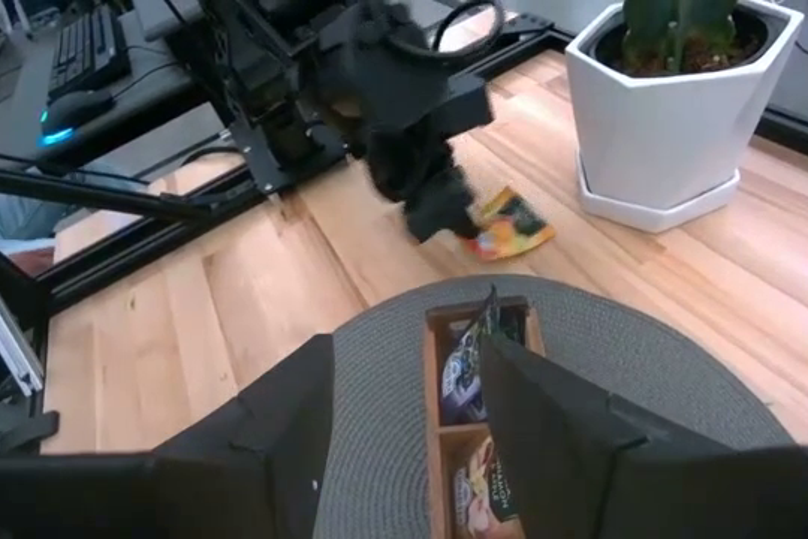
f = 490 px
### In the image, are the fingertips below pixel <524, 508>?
no

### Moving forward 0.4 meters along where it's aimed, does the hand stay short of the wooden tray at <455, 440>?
no

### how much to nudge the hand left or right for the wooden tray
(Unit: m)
right: 0.044

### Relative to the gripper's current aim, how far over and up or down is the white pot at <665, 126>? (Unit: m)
right: 0.197 / up: 0.033

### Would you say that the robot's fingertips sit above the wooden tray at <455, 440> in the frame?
yes

